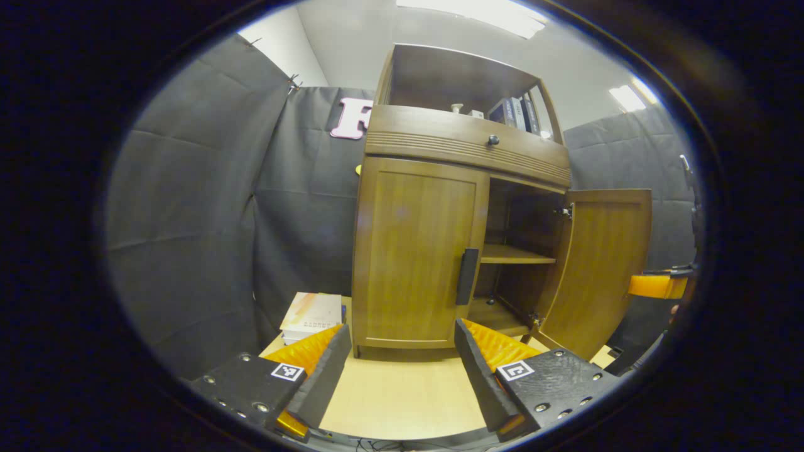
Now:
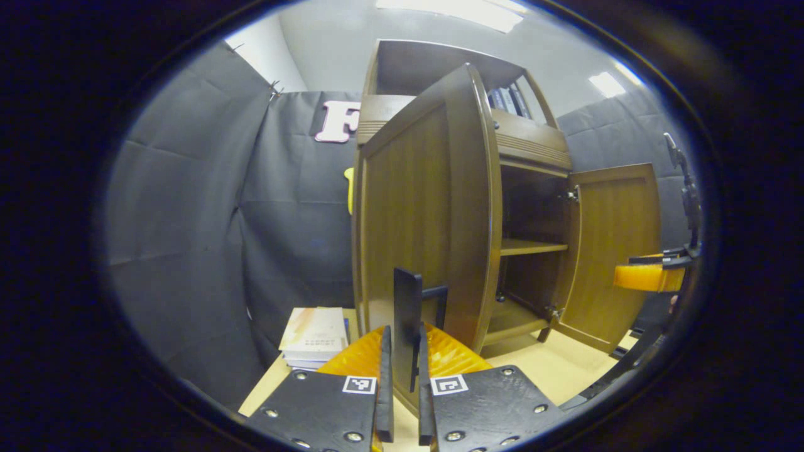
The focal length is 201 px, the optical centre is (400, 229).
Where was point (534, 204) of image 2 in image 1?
[527, 213]
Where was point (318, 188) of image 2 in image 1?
[329, 181]
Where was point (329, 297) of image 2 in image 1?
[331, 284]
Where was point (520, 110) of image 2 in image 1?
[529, 121]
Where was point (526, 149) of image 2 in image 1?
[519, 166]
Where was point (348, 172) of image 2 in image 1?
[358, 168]
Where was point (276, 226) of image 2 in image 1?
[288, 214]
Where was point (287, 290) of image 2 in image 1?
[293, 275]
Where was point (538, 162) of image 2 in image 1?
[530, 177]
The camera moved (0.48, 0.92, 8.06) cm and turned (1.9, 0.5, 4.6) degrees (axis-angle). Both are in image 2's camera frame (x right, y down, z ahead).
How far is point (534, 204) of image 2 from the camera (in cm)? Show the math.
Same point in image 1: (527, 213)
Lens distortion: too large to triangulate
Depth by eye ≈ 56.8 cm
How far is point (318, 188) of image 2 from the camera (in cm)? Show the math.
Same point in image 1: (329, 181)
Lens distortion: too large to triangulate
Depth by eye ≈ 85.8 cm
